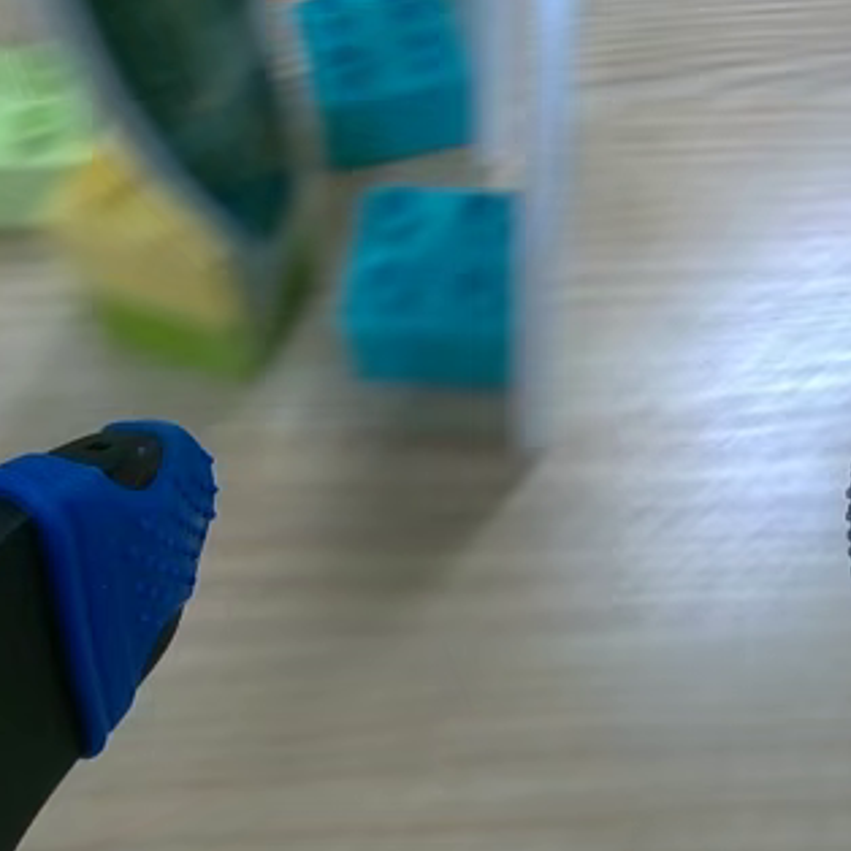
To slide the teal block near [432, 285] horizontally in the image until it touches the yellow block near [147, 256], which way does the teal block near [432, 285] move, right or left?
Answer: left
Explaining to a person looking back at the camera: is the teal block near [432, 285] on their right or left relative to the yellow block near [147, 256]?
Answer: left
